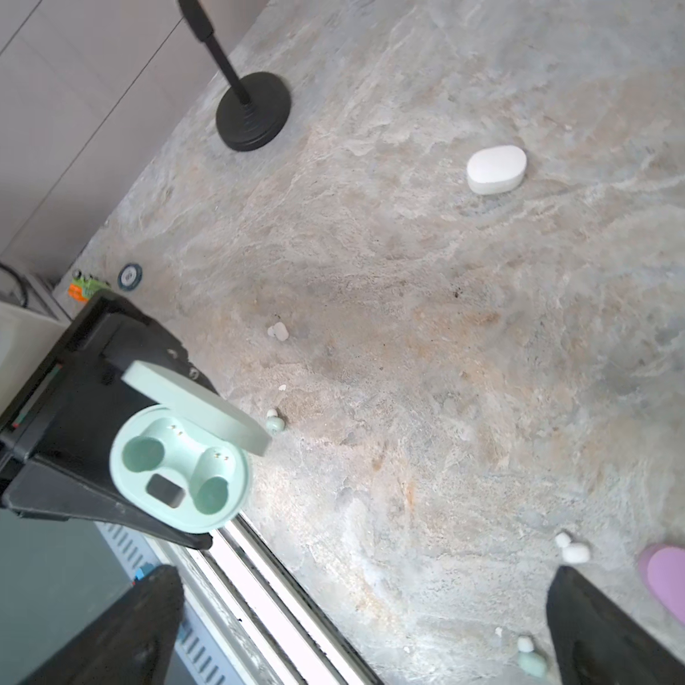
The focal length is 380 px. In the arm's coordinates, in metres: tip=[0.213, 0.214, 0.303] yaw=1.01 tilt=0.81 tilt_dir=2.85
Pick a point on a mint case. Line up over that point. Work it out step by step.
Mint case: pixel (177, 468)
Spot straight below the gripper: (445, 518)
Error right in the image ≈ -0.096 m
Error up in the image ≈ 0.029 m
Image right, in the arm's axes = (cos(yaw), sin(yaw)) = (cos(1.01), sin(1.01)) = (0.532, 0.847)
Image up, in the arm's axes = (-sin(yaw), cos(yaw)) = (-0.847, 0.532)
Move = error right × image right + error up × image up = -0.096 × (0.532, 0.847) + 0.029 × (-0.847, 0.532) = (-0.076, -0.066) m
Goal = tip + move = (0.213, 0.214) + (-0.076, -0.066) = (0.137, 0.148) m
Distance to move = √((-0.076)² + (-0.066)²) = 0.101 m
Lined up already (within 0.02 m)? 0.101 ≥ 0.02, so no
